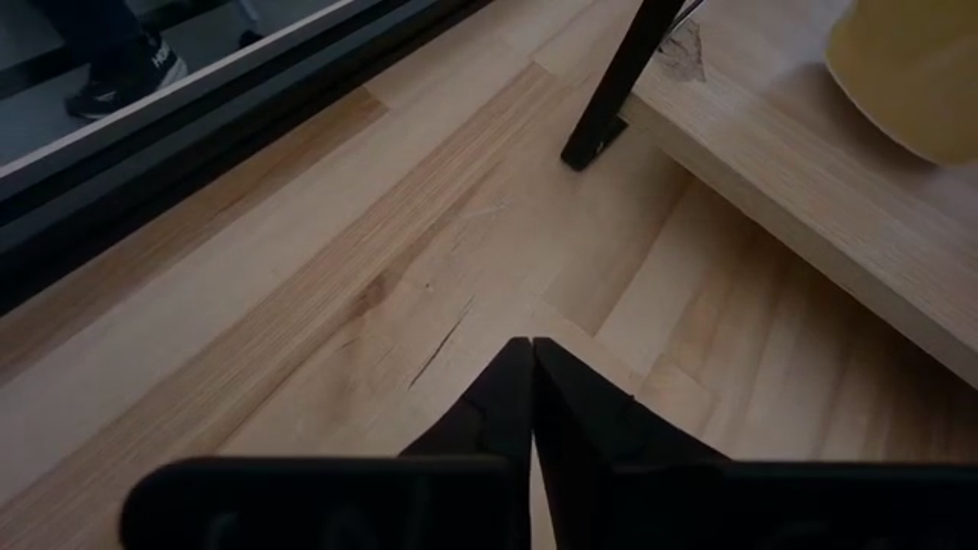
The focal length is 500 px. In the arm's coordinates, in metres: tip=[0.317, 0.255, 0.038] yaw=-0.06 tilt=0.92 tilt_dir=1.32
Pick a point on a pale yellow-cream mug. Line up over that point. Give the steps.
Pale yellow-cream mug: at (913, 69)
Going straight down, the gripper lands at: (490, 423)
Offset right in the picture: about 0.131 m
Offset up in the picture: about 0.107 m
Picture right, in the arm's axes = (cos(yaw), sin(yaw)) = (cos(-0.06), sin(-0.06)) = (0.998, -0.060)
Picture up, in the arm's axes = (-sin(yaw), cos(yaw)) = (0.060, 0.998)
Move = offset right * picture right + offset up * picture up = 0.131 * (0.998, -0.060) + 0.107 * (0.060, 0.998) = (0.137, 0.099) m
New position = tip + move = (0.317, 0.255) + (0.137, 0.099) = (0.454, 0.354) m
Length of the move = sqrt(0.137^2 + 0.099^2) = 0.169 m
Lined up already (within 0.02 m)? 0.169 >= 0.02, so no
